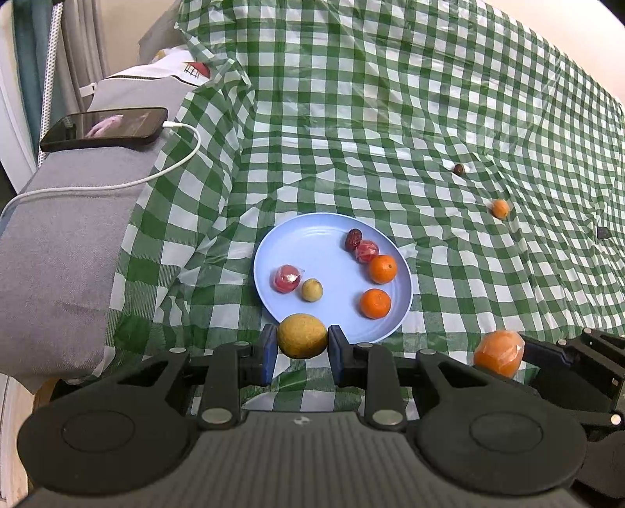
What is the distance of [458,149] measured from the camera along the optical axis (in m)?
0.608

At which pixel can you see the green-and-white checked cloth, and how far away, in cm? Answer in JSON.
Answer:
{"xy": [391, 117], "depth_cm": 59.7}

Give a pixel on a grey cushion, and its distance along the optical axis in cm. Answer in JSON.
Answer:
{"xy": [59, 242], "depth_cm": 17.3}

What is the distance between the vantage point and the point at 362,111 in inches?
23.37

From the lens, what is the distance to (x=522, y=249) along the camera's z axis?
0.451 m

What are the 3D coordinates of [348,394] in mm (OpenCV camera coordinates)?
(46, 138, 274)

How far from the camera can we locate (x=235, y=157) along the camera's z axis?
1.515 ft

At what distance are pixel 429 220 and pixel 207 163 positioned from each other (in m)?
0.367

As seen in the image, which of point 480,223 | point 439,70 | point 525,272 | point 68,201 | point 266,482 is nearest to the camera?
point 266,482

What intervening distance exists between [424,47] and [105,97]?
0.674 m

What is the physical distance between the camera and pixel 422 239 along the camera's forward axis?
0.429m

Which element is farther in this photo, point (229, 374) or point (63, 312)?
point (63, 312)

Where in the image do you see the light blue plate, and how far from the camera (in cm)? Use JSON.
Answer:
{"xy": [313, 242], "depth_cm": 39.5}

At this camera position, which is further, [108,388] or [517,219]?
[517,219]

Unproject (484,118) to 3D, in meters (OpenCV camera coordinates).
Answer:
(0.488, -0.383, 0.604)

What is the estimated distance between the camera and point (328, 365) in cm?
29.3

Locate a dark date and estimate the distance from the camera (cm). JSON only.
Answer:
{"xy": [458, 169], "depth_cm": 56.1}

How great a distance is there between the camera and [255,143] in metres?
0.543

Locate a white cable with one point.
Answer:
(117, 184)

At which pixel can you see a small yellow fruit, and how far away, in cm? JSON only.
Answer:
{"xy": [302, 335], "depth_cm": 13.6}

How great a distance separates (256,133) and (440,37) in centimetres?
51.5

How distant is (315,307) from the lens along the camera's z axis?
1.109 feet

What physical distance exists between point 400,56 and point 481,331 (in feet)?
2.008
